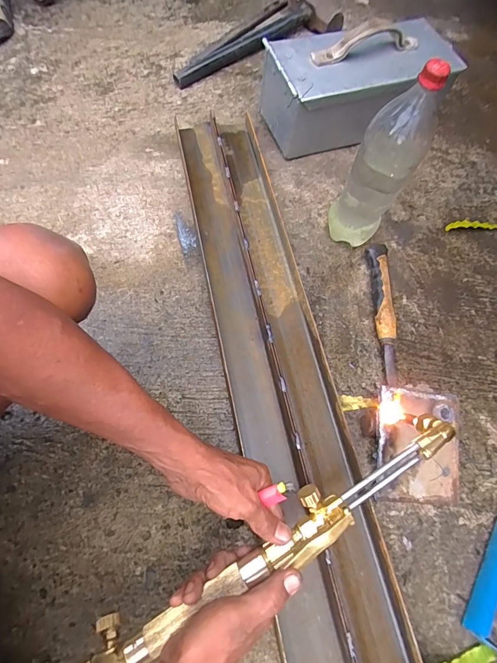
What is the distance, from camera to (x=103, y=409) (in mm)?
299

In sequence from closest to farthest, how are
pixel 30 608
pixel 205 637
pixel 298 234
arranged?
1. pixel 205 637
2. pixel 30 608
3. pixel 298 234

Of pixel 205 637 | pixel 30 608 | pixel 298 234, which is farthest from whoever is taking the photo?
pixel 298 234

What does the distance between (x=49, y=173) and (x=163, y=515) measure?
681 mm

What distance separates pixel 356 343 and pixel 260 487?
1.015 ft

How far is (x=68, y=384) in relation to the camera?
28.1cm

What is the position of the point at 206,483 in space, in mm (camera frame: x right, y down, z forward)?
(-39, 140, 336)

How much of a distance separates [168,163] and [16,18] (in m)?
0.60

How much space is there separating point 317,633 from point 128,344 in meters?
0.46

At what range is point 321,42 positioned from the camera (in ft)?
2.12

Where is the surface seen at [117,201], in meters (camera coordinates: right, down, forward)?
(-0.254, -0.252, 0.706)

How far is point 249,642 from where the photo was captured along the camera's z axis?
31.1cm

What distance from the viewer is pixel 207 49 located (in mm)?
843

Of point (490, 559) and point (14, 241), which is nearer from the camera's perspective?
point (14, 241)

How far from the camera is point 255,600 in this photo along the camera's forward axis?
12.24 inches

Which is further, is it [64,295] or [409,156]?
[409,156]

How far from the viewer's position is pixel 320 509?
38.3 cm

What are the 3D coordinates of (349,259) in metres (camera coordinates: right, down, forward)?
(0.180, -0.129, 0.653)

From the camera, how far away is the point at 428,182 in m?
0.74

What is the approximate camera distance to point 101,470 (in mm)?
509

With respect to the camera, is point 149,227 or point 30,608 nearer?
point 30,608

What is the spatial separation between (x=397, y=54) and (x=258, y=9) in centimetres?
44.8

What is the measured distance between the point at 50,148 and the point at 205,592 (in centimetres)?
83.7
